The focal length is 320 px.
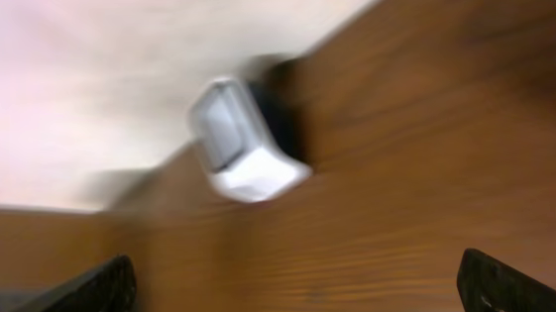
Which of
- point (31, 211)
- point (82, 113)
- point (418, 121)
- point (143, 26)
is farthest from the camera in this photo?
point (31, 211)

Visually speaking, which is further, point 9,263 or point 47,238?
point 47,238

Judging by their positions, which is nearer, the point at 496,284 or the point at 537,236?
the point at 496,284

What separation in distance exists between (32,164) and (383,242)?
65.3 centimetres

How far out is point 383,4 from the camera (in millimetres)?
317

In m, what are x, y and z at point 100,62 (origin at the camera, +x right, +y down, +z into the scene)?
(-0.204, -0.107, 0.379)

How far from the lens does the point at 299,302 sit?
0.322m

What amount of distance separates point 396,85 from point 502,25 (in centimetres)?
8.8

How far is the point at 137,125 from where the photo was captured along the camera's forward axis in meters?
0.518

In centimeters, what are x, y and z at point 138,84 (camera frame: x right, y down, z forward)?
(-17.9, -9.2, 42.1)

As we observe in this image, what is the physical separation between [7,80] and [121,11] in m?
0.193

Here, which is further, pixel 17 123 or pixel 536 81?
pixel 17 123

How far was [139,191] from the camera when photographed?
756 millimetres

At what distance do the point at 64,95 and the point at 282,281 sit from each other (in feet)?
1.196

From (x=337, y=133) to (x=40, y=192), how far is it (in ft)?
2.489

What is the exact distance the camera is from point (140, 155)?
62.3cm

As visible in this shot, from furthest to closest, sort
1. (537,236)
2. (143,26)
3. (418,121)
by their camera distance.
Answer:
(143,26), (418,121), (537,236)

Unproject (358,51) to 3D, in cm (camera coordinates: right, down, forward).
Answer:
(8.3, -10.8, 33.0)

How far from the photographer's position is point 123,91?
1.417 feet

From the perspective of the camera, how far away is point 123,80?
41.2 centimetres

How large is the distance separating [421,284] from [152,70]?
0.367 meters

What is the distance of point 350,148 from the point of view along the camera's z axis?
313 mm

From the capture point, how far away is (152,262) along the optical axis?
0.622 metres
